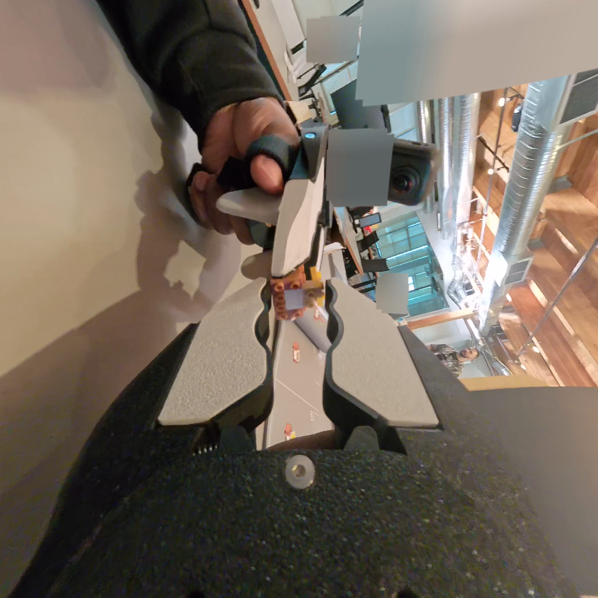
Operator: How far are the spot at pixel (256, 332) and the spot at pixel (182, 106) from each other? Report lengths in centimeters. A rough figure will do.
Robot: 22 centimeters.
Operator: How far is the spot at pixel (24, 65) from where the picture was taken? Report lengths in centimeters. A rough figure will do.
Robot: 13 centimeters.
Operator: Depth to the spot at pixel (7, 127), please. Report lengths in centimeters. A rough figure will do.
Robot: 12 centimeters.
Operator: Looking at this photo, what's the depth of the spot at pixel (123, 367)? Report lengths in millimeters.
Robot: 132 millimeters.
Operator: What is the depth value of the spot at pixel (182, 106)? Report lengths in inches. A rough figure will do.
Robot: 8 inches.
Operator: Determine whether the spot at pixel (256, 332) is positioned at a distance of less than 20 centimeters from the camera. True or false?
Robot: True.
